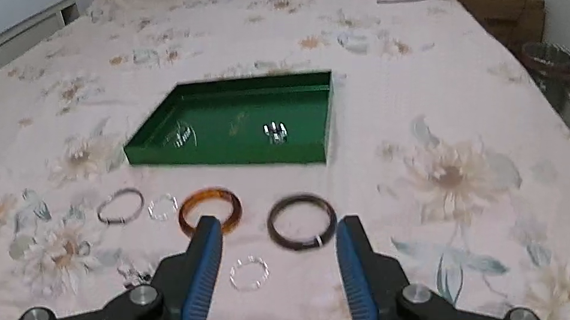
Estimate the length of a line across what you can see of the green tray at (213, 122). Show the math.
Real span ~ 30.6 cm
Opposite edges: (147, 119), (329, 117)
Span in pixels = sqrt((329 - 147)**2 + (119 - 117)**2) = 182 px
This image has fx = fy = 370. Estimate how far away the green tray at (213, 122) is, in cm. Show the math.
Depth = focal length * real span / span in pixels = 370 * 30.6 / 182 = 62.2 cm
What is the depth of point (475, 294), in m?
0.268
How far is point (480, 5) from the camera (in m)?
1.409
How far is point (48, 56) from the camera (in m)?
1.238
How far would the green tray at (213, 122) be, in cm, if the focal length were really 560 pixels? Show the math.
Depth = focal length * real span / span in pixels = 560 * 30.6 / 182 = 94.2 cm
